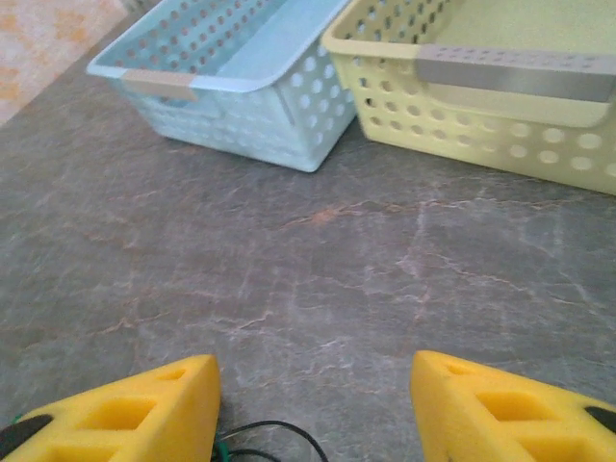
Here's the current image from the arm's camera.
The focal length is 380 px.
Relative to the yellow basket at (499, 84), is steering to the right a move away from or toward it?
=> toward
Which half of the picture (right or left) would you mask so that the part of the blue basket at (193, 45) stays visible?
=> right
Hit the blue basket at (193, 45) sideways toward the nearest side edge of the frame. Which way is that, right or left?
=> left
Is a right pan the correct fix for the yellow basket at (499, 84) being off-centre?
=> yes
